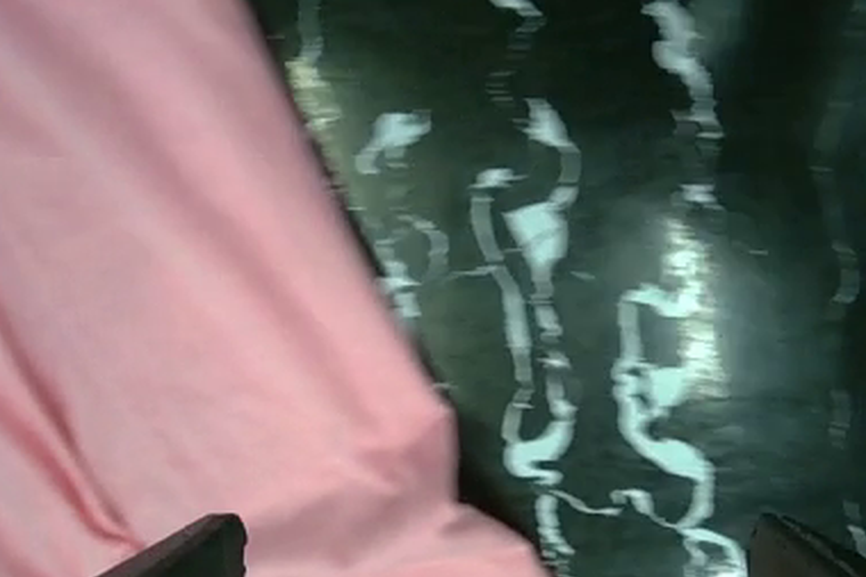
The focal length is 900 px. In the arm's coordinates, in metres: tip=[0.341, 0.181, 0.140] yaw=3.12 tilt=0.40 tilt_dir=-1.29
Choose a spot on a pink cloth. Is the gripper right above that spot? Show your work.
Pink cloth: pixel (76, 315)
Where the gripper would land: (552, 279)
Error right in the picture ~ -0.150 m
Error up in the picture ~ -0.014 m
Picture right, in the arm's axes = (cos(yaw), sin(yaw)) = (cos(3.12), sin(3.12)) = (-1.000, 0.022)
Picture up, in the arm's axes = (-sin(yaw), cos(yaw)) = (-0.022, -1.000)
Move = error right * picture right + error up * picture up = -0.150 * (-1.000, 0.022) + (-0.014) * (-0.022, -1.000) = (0.150, 0.011) m
Target = tip + move = (0.341, 0.181) + (0.150, 0.011) = (0.491, 0.192) m
Distance to move = sqrt(0.150**2 + 0.011**2) = 0.150 m
Lined up (within 0.02 m)? 0.150 >= 0.02, so no
